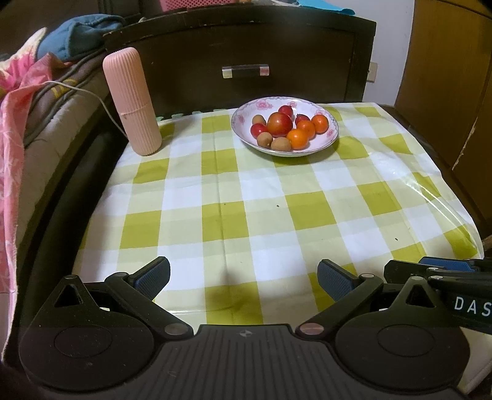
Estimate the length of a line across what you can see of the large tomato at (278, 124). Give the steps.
Actual size ≈ 4.2 cm
Opposite edges: (266, 124), (292, 124)
Apparent size = 292 - 266 = 26 px
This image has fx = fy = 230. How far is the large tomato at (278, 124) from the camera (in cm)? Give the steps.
Distance from the camera = focal length × actual size / apparent size = 230 × 4.2 / 26 = 37.2 cm
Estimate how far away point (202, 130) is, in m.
0.413
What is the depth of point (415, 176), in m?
0.297
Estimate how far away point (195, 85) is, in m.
0.414
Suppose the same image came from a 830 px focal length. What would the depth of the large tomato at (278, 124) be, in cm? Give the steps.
Distance from the camera = focal length × actual size / apparent size = 830 × 4.2 / 26 = 134.1 cm
